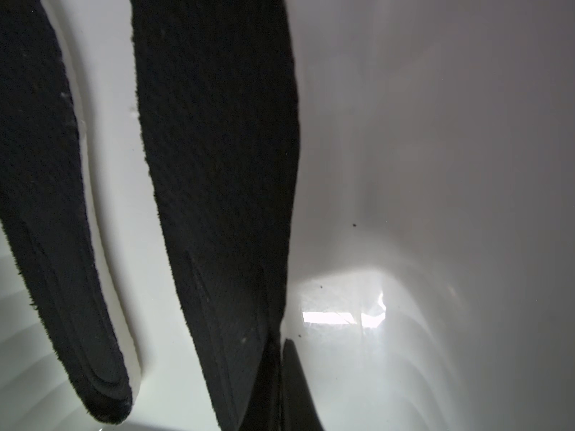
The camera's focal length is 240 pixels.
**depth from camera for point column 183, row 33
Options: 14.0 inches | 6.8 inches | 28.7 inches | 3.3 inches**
3.3 inches

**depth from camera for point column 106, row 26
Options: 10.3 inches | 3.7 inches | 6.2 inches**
3.7 inches

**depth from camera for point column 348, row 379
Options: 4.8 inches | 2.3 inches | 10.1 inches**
4.8 inches

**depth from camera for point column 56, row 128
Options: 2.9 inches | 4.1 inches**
4.1 inches

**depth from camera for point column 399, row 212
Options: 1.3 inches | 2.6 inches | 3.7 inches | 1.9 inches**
3.7 inches

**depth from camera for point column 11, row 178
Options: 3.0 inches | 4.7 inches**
4.7 inches

